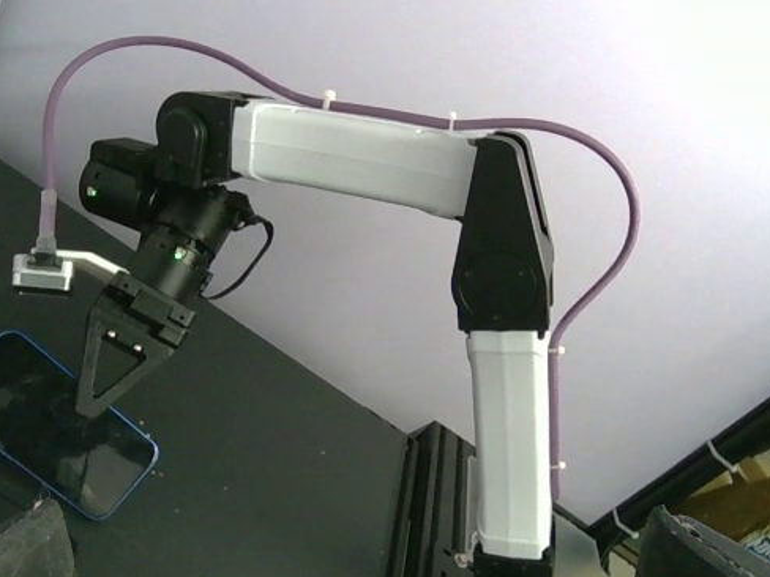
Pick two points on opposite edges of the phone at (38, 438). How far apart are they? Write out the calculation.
True span ≈ 6.5 cm
Edges: (17, 464), (75, 393)
Span in the image = √((75 - 17)² + (464 - 393)²) = 92 px
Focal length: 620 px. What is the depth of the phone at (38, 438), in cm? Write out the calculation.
Distance = focal length × true span / span in the image = 620 × 6.5 / 92 = 43.8 cm
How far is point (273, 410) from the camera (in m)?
0.672
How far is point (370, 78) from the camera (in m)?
0.648
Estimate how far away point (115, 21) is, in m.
0.665
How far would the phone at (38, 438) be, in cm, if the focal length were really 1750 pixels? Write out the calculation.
Distance = focal length × true span / span in the image = 1750 × 6.5 / 92 = 123.6 cm
